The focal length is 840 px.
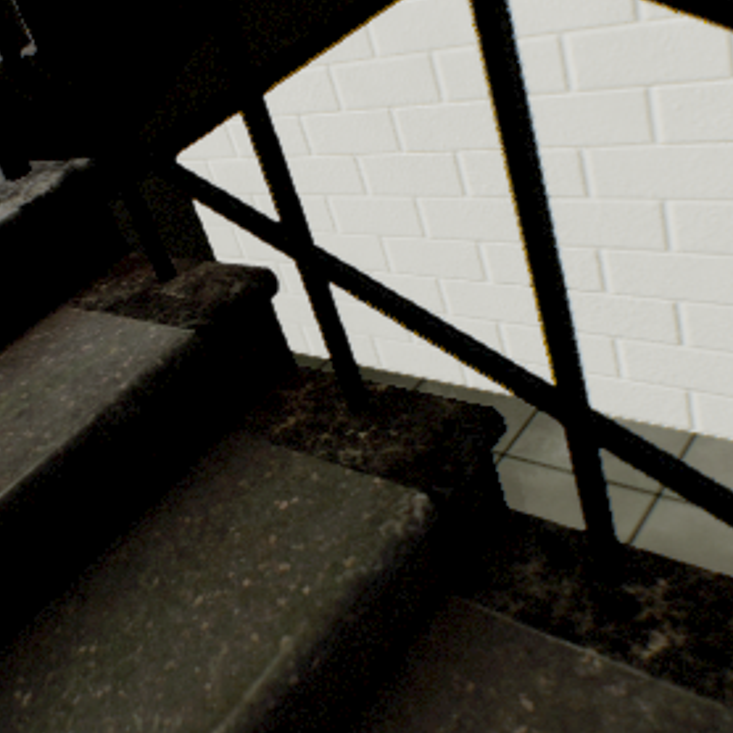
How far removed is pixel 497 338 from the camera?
3215 millimetres

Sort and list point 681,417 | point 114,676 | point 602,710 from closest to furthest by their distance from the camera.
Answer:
point 114,676 → point 602,710 → point 681,417

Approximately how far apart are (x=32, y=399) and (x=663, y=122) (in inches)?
75.3

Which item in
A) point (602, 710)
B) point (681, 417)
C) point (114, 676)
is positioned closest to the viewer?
point (114, 676)

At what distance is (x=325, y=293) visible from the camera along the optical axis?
3.41ft

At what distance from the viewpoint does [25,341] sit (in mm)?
1188

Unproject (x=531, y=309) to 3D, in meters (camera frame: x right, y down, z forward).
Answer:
(0.52, -0.21, 3.04)

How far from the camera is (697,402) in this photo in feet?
9.56

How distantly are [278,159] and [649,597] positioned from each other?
64 centimetres

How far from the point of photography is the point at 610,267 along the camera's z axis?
2.76 meters

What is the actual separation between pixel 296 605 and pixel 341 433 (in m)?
0.27

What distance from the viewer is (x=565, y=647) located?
101 cm

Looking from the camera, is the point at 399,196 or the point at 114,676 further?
the point at 399,196

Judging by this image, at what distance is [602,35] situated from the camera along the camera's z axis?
7.59 feet

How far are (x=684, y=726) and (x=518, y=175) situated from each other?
1.82 ft

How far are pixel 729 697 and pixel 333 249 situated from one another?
263cm

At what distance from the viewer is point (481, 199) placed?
2.85 meters

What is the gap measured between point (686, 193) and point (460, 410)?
164cm

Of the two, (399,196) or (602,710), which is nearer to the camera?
(602,710)

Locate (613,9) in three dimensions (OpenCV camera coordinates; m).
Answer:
(0.59, -0.91, 2.26)

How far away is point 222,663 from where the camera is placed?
86cm

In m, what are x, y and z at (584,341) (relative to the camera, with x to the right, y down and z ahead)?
(0.67, -0.10, 3.00)

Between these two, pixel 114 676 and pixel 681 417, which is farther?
pixel 681 417
